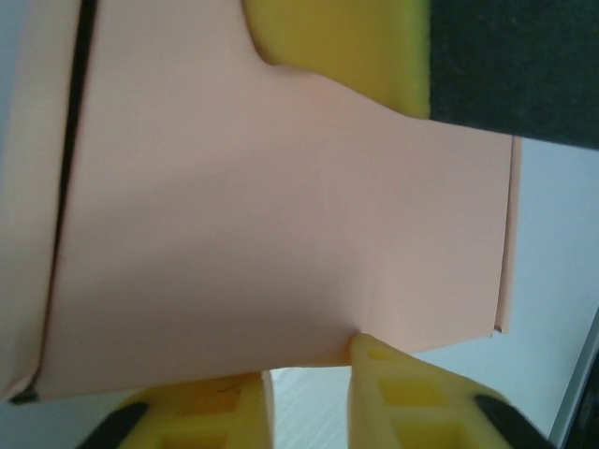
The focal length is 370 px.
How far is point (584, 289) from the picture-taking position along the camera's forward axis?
38.7cm

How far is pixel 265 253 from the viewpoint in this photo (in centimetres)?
7.7

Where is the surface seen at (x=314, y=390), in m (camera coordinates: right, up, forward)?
(0.006, -0.059, 0.131)

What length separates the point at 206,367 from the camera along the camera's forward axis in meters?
0.07

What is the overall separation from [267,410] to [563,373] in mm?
378

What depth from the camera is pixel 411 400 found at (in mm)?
71

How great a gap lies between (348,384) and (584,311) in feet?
1.40

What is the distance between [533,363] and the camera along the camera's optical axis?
0.920 ft

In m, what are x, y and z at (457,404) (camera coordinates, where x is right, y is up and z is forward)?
(0.027, -0.030, 0.061)

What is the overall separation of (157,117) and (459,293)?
0.341 ft

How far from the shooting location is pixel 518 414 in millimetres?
58

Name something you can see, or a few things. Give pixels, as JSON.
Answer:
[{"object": "paper box", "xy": [282, 215]}]

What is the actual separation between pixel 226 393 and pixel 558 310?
361 millimetres

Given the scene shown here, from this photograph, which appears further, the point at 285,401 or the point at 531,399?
the point at 531,399

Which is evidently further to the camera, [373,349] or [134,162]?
[373,349]

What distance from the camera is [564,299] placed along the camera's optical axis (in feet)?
1.12

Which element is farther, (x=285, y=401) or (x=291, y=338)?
(x=285, y=401)

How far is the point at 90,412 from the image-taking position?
0.276 ft
